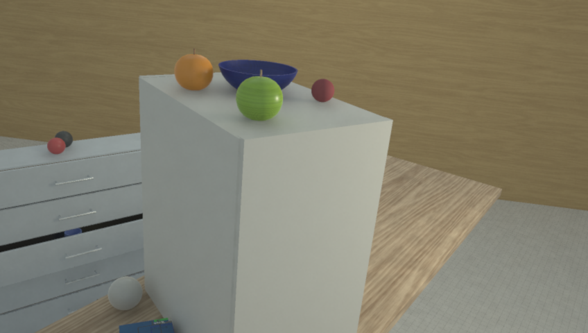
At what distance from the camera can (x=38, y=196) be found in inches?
74.05

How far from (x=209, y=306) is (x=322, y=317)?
0.200 m

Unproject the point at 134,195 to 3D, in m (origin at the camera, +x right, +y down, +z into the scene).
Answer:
(-0.705, 0.130, 2.138)

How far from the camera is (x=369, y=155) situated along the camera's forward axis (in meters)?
0.764

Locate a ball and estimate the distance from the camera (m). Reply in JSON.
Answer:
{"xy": [125, 293], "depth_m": 0.960}

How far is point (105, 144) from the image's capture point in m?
2.099

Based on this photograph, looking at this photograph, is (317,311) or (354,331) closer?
(317,311)

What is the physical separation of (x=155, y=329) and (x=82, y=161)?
4.079 feet

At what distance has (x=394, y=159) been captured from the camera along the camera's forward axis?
198.9 cm

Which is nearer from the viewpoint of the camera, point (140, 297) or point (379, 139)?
point (379, 139)

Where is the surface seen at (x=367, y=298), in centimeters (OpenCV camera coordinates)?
(16.8, 30.0, 110.2)

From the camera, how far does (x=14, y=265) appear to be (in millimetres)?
1867

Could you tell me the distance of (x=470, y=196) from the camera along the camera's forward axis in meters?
1.704

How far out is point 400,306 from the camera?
108.4 centimetres

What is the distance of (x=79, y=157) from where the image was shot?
1944 mm

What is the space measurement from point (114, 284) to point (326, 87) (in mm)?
577

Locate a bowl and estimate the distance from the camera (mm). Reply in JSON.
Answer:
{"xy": [255, 69], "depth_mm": 916}

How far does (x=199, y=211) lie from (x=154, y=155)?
0.192 m
